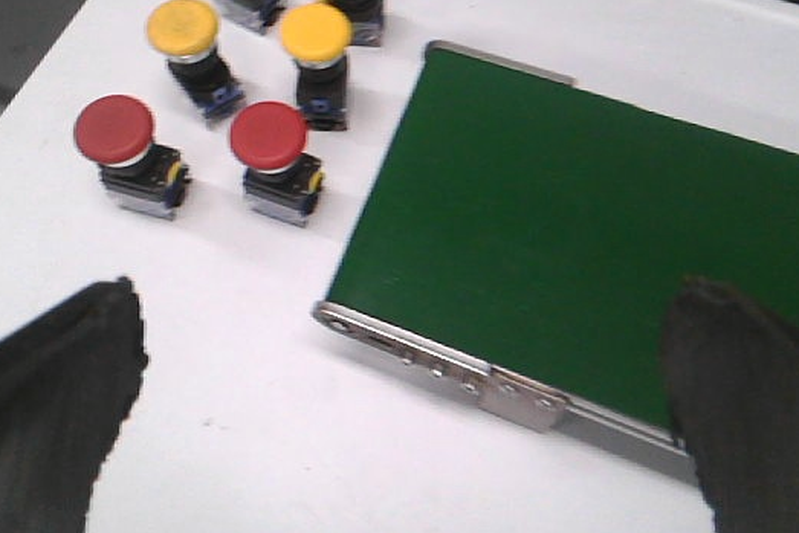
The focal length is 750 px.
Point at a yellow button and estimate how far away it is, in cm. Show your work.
Location: (182, 25)
Opposite edges: (147, 27), (217, 27)
Size in pixels = 217 - 147 = 70 px
True size ≈ 3.6 cm
Depth = focal length * true size / size in pixels = 750 * 3.6 / 70 = 38.6 cm
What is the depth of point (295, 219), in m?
0.405
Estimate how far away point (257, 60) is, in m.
0.473
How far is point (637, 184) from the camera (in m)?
0.356
